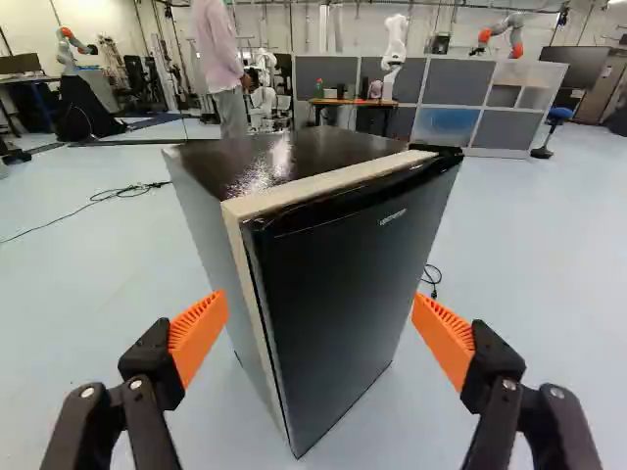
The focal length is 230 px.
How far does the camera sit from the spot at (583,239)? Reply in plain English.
Around 1.73 m.
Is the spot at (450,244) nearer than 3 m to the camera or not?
Yes.
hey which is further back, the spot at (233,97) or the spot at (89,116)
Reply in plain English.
The spot at (89,116) is the farther one.
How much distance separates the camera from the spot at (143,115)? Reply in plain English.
I'd say 6.44 m.
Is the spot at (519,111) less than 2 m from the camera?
No.
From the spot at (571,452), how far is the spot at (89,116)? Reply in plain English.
Estimated: 6.40 m.
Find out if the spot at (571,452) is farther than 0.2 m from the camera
No.
